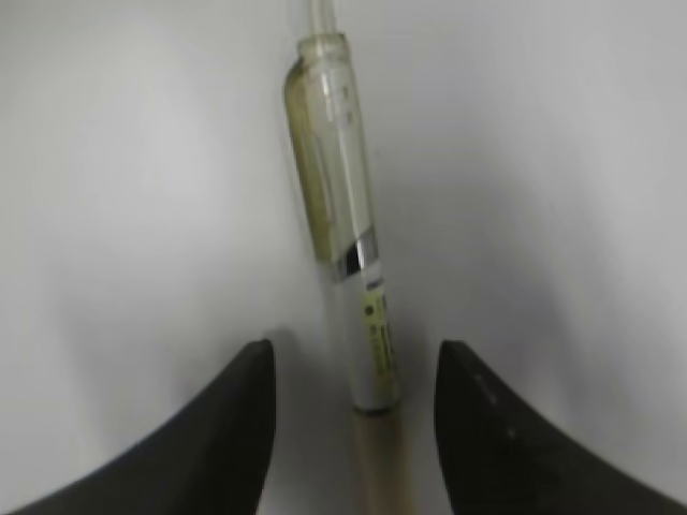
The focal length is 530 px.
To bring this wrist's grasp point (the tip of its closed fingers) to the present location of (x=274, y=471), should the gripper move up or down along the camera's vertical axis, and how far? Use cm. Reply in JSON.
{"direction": "down", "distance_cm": 2.4}

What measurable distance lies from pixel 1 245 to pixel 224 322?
5.4cm

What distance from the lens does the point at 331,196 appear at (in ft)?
0.375

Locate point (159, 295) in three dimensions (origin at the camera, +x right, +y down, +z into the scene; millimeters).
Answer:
(-44, 14, 127)

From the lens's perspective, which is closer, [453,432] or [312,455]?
[453,432]

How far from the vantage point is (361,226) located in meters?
0.117

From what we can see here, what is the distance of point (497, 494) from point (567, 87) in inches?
3.47

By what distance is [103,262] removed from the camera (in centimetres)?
12.5

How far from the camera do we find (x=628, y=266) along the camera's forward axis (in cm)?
12.9

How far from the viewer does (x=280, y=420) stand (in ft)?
0.438

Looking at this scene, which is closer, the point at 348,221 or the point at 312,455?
the point at 348,221

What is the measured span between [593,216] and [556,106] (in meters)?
0.027

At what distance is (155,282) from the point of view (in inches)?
4.96

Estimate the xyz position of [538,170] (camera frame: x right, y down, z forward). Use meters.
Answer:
(0.045, -0.016, 0.124)

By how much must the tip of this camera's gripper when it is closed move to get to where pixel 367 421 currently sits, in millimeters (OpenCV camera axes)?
(3, 7, 4)

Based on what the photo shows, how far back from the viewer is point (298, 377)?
0.432ft

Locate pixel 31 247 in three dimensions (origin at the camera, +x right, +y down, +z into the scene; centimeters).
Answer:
(-7.2, 0.2, 12.3)

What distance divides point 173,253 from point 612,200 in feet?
0.343

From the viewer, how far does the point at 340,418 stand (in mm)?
134

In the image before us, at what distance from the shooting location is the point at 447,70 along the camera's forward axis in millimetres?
119

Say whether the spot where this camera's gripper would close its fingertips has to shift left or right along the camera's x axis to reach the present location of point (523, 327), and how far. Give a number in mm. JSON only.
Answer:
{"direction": "right", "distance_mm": 42}

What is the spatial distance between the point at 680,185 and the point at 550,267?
35 mm

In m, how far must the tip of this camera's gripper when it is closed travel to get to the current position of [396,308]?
0.023

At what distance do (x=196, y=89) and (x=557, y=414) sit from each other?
4.66 inches
